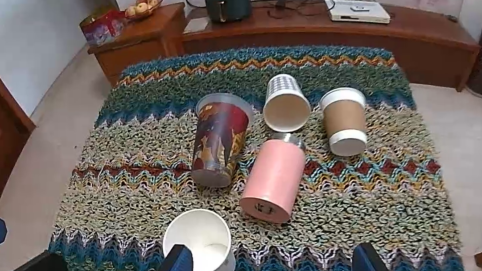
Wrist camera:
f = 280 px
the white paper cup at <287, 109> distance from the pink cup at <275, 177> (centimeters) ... 13.2
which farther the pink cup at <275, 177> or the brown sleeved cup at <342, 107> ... brown sleeved cup
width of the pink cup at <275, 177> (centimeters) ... 6.1
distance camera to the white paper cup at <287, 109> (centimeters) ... 40.3
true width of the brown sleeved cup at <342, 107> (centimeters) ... 5.9
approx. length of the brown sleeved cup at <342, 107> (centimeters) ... 10.0
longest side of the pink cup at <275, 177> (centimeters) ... 11.7
